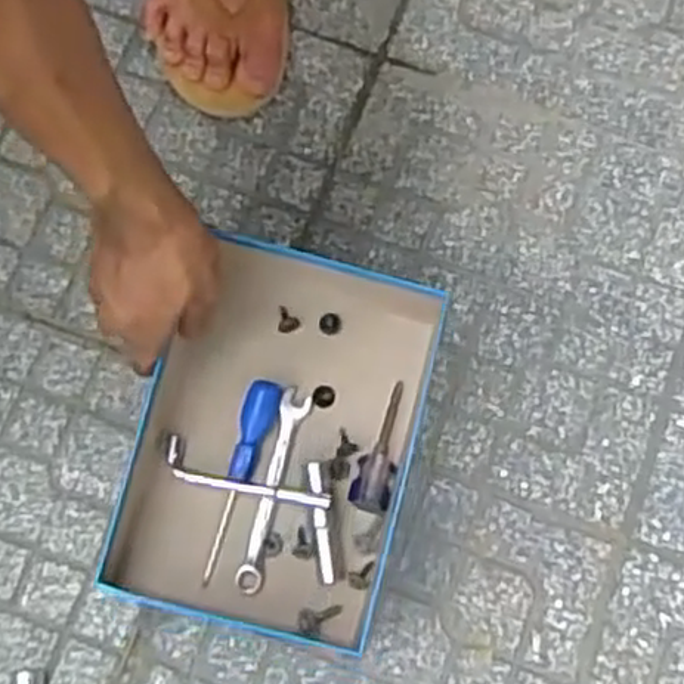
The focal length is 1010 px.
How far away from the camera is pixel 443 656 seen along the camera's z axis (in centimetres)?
71.3

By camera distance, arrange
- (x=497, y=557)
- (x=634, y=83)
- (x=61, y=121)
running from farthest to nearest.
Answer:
(x=634, y=83), (x=497, y=557), (x=61, y=121)

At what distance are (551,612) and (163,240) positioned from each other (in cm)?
37.9

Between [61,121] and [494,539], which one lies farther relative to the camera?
[494,539]

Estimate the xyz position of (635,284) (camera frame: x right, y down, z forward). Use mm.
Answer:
(226, -44, 767)

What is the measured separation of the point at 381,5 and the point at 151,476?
424 millimetres

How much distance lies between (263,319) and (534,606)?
0.913ft

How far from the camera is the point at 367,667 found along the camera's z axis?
0.714 meters

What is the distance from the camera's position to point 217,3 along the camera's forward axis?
774mm

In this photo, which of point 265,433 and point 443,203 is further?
point 443,203

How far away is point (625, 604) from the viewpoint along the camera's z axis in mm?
716

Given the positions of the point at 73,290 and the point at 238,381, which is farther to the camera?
the point at 73,290

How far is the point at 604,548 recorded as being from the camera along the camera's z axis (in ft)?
2.379

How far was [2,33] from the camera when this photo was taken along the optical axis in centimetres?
41.4

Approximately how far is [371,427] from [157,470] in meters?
0.146

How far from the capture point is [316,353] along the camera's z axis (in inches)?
27.89

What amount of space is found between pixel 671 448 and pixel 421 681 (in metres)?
0.245

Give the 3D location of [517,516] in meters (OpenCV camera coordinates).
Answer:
(0.128, 0.126, 0.734)

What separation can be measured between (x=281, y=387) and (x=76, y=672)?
241 millimetres

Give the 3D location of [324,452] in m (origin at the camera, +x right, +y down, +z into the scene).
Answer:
(-0.012, 0.075, 0.695)

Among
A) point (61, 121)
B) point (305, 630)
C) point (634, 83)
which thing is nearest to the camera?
point (61, 121)

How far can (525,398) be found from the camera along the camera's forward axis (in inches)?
29.58

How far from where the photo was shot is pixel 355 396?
702mm
